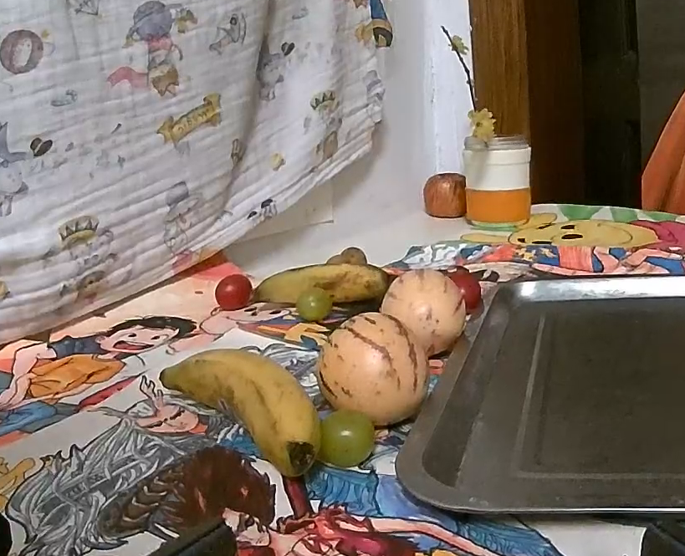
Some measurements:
- Need depth of the surface at <74, 534> from the camera. Report lengths in cm. Answer in JSON.
- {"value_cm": 21.1}
- Find which of the surface at <299, 441> and the surface at <150, 322> lies farther from the camera. Answer in JSON.
- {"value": "surface at <150, 322>"}
- What is the depth value of the surface at <63, 97>? Report lengths in cm. Answer in JSON.
- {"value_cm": 44.5}
- how far apart the surface at <668, 446> and the surface at <74, 534>
Report lengths in cm. Answer in JSON.
- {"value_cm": 24.9}
